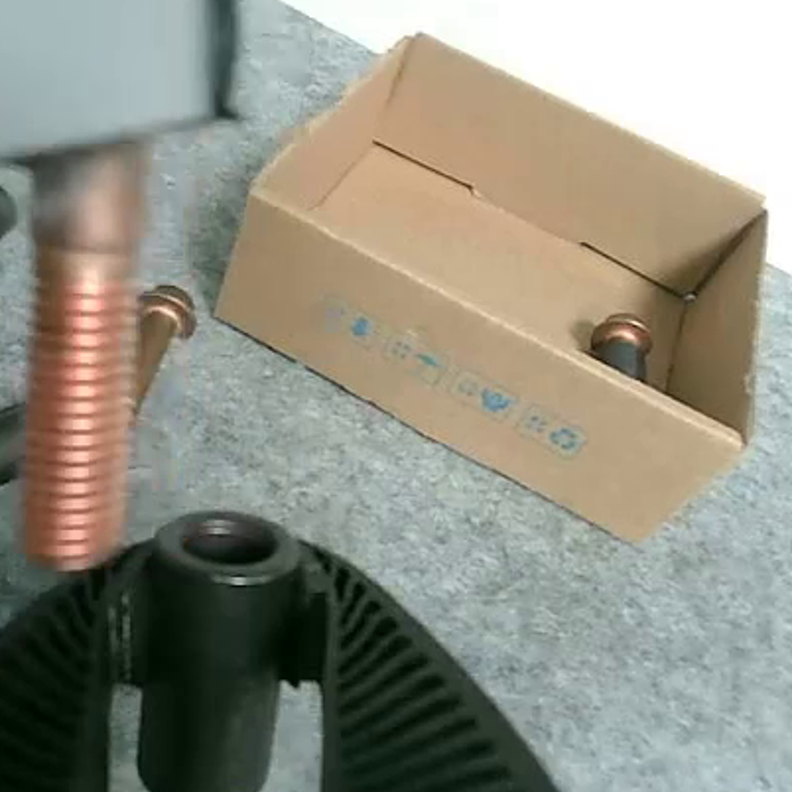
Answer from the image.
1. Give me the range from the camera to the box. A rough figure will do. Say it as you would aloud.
Thirty-six centimetres.
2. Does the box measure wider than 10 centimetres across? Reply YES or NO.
YES.
